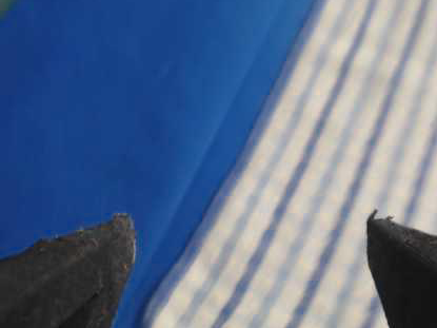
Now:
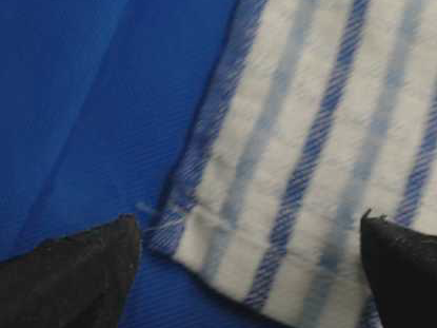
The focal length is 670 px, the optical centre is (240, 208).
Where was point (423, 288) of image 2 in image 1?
on the gripper
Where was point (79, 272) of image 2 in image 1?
on the gripper
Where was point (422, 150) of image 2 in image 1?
[330, 321]
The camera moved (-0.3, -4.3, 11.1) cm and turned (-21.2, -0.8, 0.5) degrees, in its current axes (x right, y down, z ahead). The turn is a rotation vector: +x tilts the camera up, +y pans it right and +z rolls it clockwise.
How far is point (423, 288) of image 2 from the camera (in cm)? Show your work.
Same point in image 1: it moves with the camera, so can't triangulate
Depth ≈ 11.9 cm
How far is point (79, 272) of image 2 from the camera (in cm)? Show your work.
Same point in image 1: it moves with the camera, so can't triangulate
Depth ≈ 12.5 cm
